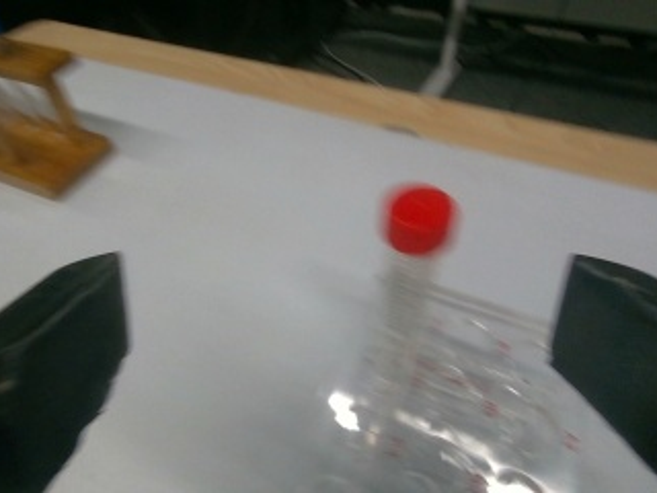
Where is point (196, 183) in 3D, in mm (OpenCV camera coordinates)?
(-101, -48, 332)

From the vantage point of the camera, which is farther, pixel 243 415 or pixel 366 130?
pixel 366 130

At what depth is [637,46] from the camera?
5.708 feet

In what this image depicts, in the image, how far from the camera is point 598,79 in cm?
164.0

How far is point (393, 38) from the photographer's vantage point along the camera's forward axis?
74.39 inches

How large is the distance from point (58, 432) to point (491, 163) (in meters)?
0.343

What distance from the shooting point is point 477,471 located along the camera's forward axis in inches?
7.80

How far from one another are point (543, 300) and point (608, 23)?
151.1cm

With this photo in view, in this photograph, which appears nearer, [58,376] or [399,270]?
[58,376]

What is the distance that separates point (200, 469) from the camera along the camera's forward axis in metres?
0.198

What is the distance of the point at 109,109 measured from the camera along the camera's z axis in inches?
15.79

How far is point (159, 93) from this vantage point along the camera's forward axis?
0.419 metres

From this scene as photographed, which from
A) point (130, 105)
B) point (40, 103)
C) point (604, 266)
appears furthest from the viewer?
point (130, 105)

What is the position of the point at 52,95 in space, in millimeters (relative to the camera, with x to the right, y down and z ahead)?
(-198, -109, 303)

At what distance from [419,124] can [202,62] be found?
26.6 cm

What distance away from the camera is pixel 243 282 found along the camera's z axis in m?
0.270

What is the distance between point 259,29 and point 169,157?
1332mm
